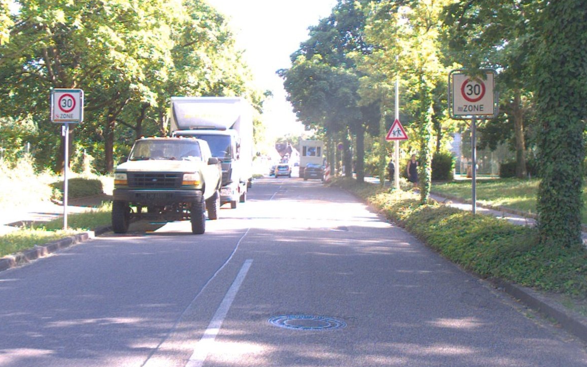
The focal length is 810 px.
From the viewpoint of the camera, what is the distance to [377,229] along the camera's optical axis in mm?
19654

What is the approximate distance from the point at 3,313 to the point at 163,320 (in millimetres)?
1780

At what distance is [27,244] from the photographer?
546 inches

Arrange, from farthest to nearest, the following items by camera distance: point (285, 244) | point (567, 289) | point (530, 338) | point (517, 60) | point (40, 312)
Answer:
point (285, 244), point (517, 60), point (567, 289), point (40, 312), point (530, 338)

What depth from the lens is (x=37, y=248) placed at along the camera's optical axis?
13311 mm

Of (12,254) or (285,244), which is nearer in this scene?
(12,254)

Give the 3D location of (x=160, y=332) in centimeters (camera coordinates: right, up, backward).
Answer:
(-120, -128, -729)

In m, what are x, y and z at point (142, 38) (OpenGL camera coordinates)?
(-4.23, 3.89, -22.57)

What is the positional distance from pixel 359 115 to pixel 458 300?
34573 millimetres

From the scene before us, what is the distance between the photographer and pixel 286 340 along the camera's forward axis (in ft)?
23.2

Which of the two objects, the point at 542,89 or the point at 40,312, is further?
the point at 542,89

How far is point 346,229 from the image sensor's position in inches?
768

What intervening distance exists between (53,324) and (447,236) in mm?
9210

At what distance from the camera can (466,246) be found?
546 inches

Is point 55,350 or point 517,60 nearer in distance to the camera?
point 55,350

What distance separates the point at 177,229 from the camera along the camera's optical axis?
60.5ft

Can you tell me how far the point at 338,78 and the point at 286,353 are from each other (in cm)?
3863

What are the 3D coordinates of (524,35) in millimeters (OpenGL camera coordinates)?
(3692, 2273, -13345)

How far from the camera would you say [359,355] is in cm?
676

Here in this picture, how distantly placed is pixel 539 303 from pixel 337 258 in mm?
4499

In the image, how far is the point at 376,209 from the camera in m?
28.3

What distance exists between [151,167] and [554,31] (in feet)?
29.2

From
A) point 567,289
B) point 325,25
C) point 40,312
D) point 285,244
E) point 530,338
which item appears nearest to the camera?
point 530,338
